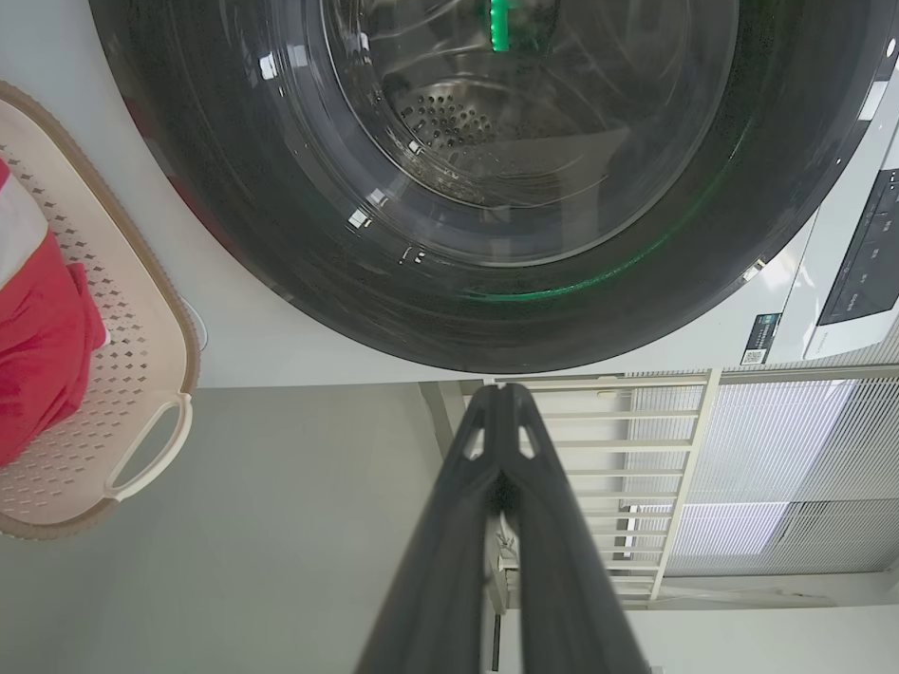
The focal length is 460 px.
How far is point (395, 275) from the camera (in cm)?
41.4
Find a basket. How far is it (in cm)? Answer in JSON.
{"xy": [42, 496], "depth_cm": 35.9}
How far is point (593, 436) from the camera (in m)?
1.87
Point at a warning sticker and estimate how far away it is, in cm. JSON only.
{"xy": [759, 343], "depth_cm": 40.5}
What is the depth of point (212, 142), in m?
0.32
